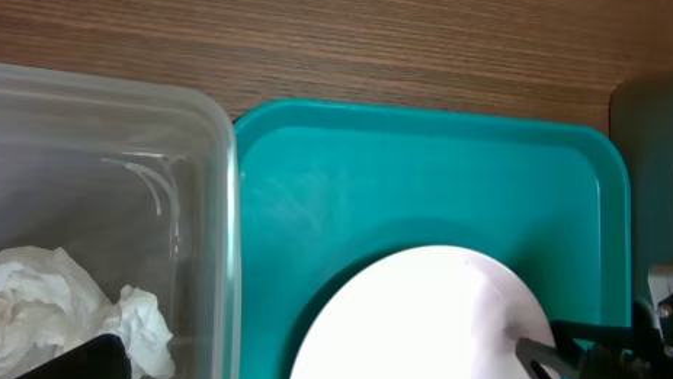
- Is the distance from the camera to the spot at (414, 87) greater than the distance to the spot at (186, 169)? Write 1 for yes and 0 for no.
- 1
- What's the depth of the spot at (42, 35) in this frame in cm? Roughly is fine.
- Its depth is about 26 cm.
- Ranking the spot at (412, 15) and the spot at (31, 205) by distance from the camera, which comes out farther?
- The spot at (412, 15), by depth.
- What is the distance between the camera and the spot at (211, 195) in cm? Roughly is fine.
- About 19 cm from the camera.
